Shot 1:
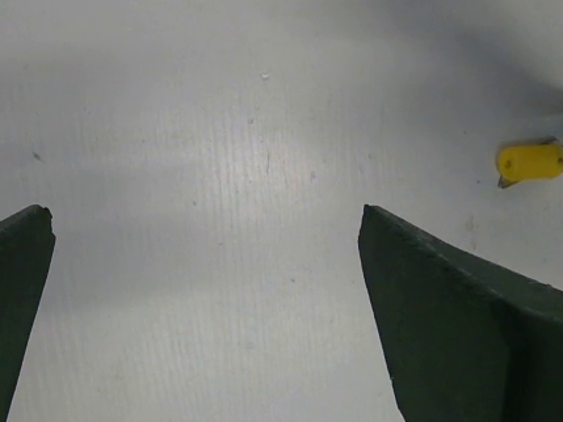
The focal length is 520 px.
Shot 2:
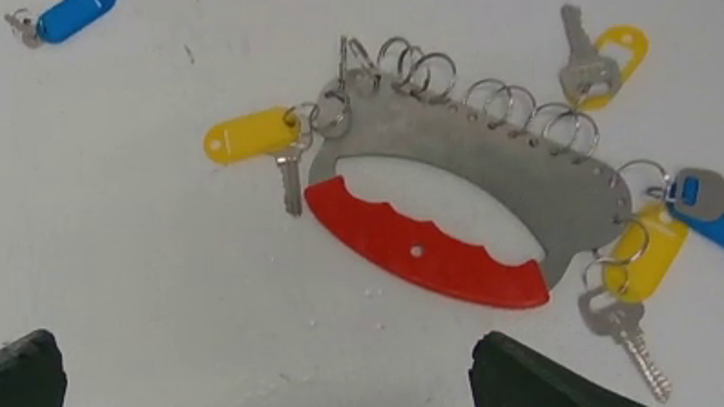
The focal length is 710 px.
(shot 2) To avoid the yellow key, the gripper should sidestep left.
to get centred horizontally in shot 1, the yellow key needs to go left.
